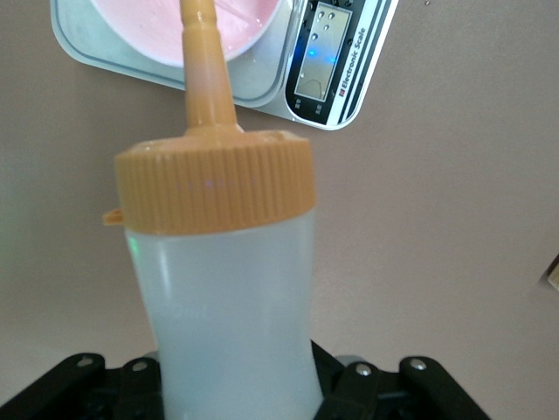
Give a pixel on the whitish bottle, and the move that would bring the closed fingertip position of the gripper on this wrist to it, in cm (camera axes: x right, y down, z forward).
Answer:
(230, 306), offset (-0.1, -3.8, -8.7)

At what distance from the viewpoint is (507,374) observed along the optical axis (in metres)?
0.341

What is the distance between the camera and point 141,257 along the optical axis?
7.6 cm

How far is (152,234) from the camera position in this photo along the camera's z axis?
7.0 cm

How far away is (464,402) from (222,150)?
86mm

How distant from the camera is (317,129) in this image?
25.6 centimetres

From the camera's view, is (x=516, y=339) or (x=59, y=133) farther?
(x=516, y=339)

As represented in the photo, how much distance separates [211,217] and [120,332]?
373 millimetres

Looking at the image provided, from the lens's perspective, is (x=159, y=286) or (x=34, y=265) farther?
(x=34, y=265)

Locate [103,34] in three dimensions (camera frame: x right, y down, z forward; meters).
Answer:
(-0.111, -0.110, 0.208)

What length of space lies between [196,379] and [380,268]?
0.809 ft

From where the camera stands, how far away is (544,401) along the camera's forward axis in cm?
35.2

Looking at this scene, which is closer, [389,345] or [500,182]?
[500,182]

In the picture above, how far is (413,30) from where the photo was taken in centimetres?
22.1

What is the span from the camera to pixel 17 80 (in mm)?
263

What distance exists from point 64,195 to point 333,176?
0.241 meters

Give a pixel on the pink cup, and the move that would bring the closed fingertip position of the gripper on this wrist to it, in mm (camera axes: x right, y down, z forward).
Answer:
(249, 25), offset (-7, -164, 25)

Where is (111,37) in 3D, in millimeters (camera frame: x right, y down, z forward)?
(-106, -108, 208)

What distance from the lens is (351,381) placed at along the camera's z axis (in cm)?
10.5
